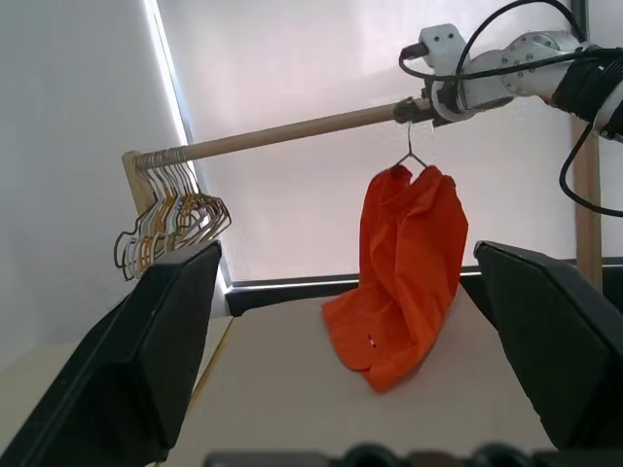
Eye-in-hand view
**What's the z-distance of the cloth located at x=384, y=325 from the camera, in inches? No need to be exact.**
Depth: 22 in.

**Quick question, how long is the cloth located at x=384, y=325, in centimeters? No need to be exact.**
I'd guess 30 cm.

